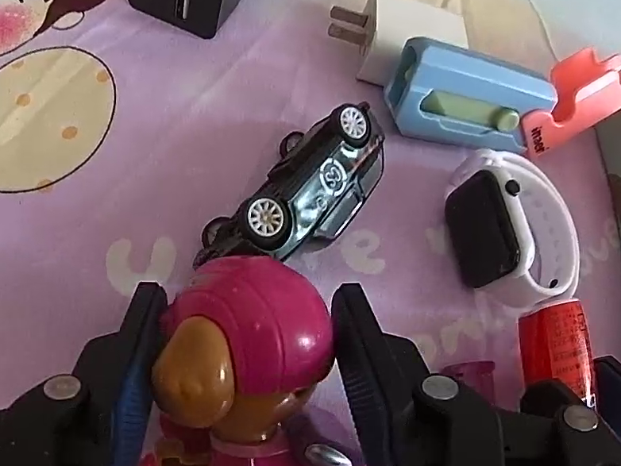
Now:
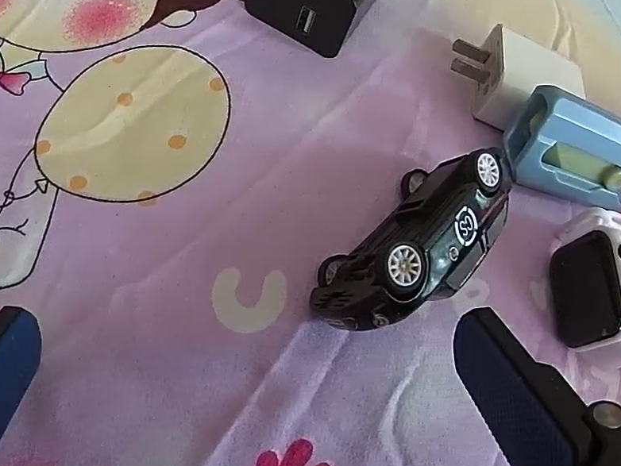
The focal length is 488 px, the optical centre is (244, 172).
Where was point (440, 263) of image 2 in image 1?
[307, 214]
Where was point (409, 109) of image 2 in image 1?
[287, 77]
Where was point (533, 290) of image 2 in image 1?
[429, 237]
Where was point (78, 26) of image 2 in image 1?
out of view
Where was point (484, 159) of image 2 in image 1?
[347, 113]
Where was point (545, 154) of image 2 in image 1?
[423, 103]
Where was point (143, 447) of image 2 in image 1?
hidden
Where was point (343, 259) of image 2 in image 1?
[223, 221]
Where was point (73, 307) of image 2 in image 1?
out of view
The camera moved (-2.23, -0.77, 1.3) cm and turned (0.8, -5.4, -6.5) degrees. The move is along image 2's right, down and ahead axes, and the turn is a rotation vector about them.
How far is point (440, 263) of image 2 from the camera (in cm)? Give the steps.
In image 1: (307, 214)
Lens distortion: too large to triangulate
Depth by eye ≈ 11.5 cm
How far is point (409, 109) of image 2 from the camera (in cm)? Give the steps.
In image 1: (287, 77)
Lens distortion: too large to triangulate
Depth by eye ≈ 17.1 cm
